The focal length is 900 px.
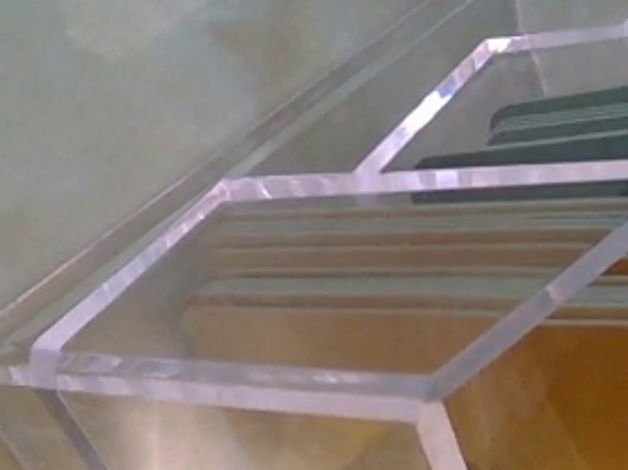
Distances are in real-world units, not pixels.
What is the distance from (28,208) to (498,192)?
4.6 cm

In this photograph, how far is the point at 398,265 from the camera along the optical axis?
0.080m

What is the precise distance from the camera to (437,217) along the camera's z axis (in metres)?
0.082

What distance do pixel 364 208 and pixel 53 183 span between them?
3.1 cm

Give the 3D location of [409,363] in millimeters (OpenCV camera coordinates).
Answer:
(8, 10, 71)

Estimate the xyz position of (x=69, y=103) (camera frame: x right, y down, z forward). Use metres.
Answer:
(-0.024, -0.013, 0.090)

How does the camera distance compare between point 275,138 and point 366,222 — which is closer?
point 366,222

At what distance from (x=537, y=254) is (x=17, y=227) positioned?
50 millimetres

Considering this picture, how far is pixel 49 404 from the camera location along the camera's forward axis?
94mm

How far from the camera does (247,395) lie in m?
0.072

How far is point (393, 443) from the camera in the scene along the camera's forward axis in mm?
73

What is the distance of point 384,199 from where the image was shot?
0.088 m

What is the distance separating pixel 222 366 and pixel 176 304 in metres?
0.016

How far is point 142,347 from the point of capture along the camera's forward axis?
90mm

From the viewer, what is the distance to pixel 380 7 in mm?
116

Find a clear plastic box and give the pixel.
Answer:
[366, 290]

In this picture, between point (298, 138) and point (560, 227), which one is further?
point (298, 138)
